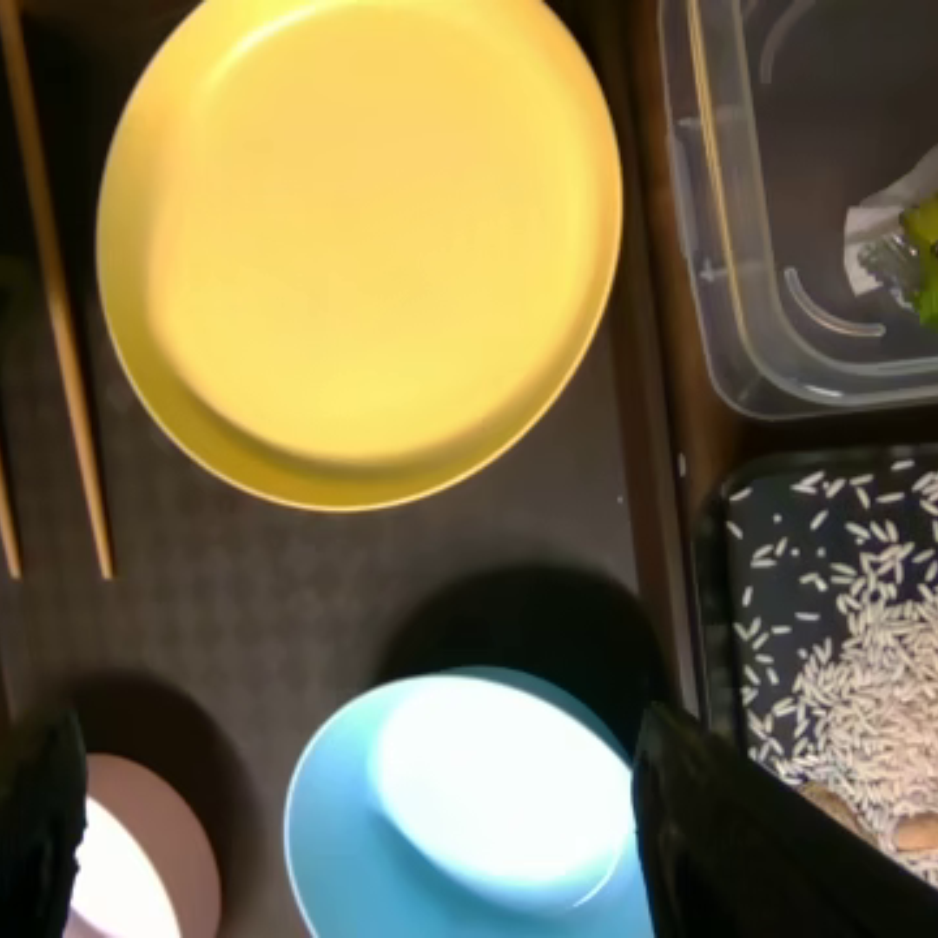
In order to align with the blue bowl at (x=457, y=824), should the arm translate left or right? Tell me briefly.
Right, I think.
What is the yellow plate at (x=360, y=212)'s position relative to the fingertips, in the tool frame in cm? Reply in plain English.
To get to the yellow plate: 0 cm to the right, 3 cm up and 23 cm forward.
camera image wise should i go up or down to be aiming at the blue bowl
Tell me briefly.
The gripper should go down.
